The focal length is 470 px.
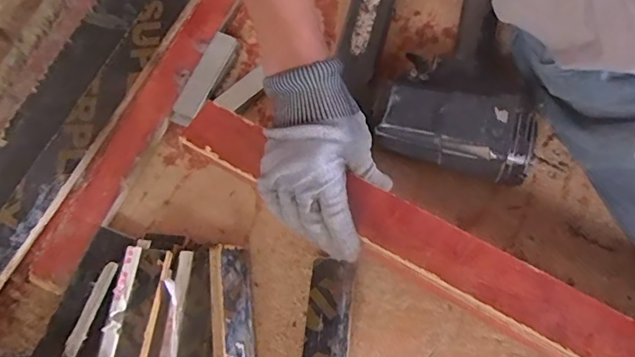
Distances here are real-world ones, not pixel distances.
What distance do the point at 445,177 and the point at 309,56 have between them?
198 mm

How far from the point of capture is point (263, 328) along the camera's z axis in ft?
1.53

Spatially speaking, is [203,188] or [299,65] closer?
[299,65]

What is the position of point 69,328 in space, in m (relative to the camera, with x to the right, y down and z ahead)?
(-0.223, 0.137, 0.463)

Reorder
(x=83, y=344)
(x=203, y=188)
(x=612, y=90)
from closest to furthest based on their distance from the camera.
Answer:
(x=612, y=90)
(x=83, y=344)
(x=203, y=188)

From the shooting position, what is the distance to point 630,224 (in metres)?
0.42

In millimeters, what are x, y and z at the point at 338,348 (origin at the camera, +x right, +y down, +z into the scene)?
(21, 156, 438)

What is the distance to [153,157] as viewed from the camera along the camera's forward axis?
1.771 feet

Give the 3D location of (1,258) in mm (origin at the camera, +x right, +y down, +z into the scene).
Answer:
(-306, 77, 504)

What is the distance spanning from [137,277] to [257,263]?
0.11 metres

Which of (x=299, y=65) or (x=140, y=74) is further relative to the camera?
(x=140, y=74)

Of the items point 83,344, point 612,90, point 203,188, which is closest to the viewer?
point 612,90

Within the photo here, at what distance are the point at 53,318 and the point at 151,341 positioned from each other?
0.10 metres

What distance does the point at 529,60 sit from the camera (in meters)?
0.44

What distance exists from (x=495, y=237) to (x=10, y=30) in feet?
2.00

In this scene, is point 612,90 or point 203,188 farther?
point 203,188

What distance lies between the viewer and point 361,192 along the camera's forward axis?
424 millimetres

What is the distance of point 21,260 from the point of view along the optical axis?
1.682 ft

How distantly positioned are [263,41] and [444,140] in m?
0.18

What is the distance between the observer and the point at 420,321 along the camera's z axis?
1.478ft

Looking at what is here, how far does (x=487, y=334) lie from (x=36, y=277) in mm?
442

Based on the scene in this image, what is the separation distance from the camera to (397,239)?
1.339ft

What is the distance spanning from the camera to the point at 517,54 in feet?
1.53
